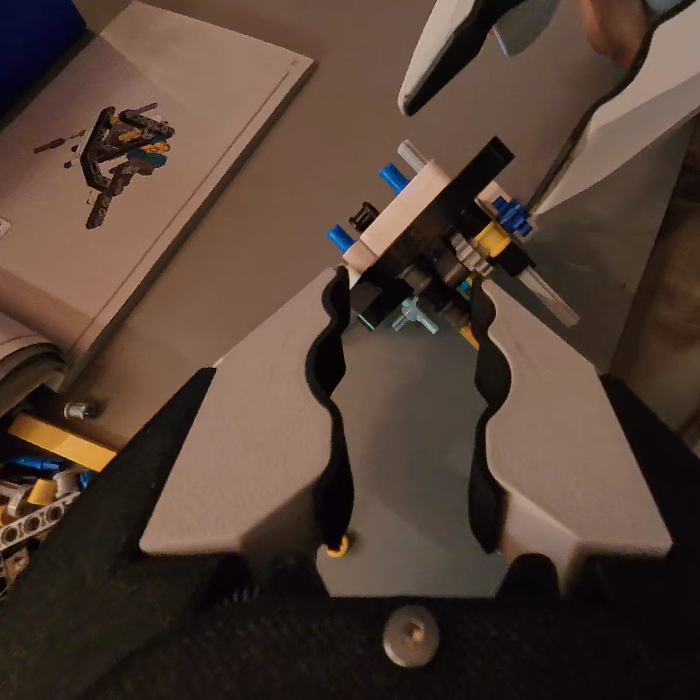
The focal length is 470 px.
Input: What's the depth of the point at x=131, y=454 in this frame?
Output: About 8.3 cm.
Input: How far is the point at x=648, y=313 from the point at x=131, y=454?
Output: About 22.9 cm.
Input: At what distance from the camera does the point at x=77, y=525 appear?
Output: About 7.3 cm.
